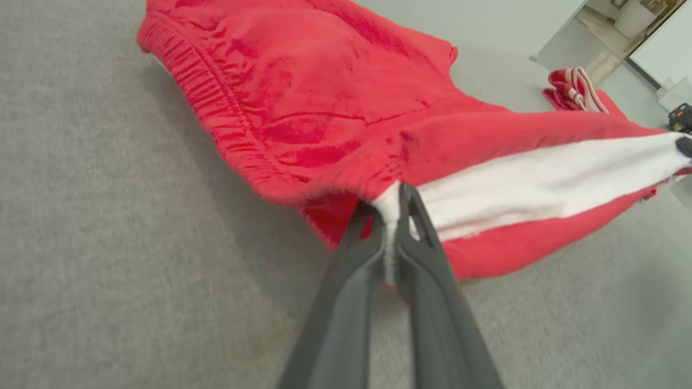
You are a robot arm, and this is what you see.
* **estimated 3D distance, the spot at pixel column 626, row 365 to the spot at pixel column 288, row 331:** 223 mm
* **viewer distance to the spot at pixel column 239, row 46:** 171 mm
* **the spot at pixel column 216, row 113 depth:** 158 mm
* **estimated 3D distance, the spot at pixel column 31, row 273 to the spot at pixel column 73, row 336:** 26 mm
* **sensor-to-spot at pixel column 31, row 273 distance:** 125 mm
